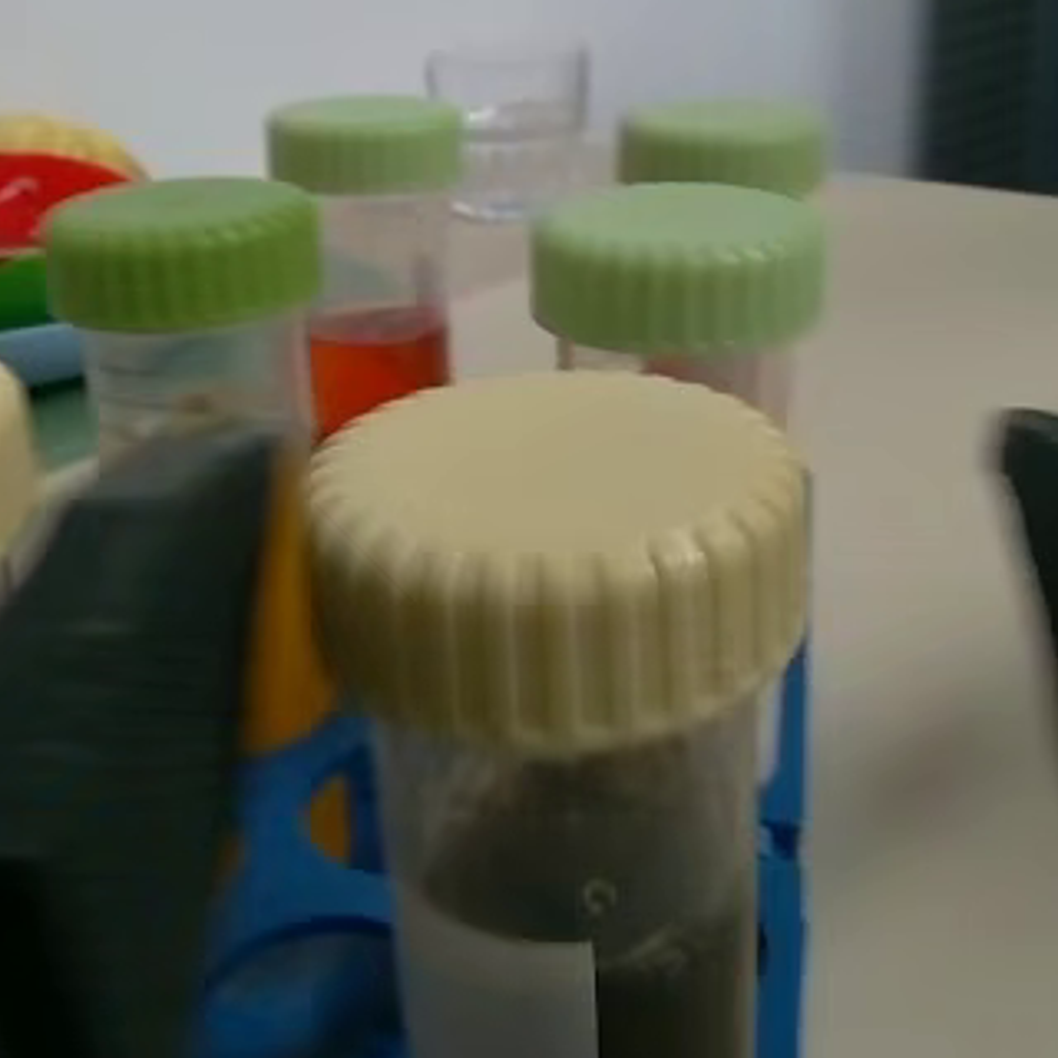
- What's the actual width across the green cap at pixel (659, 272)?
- ~34 mm.
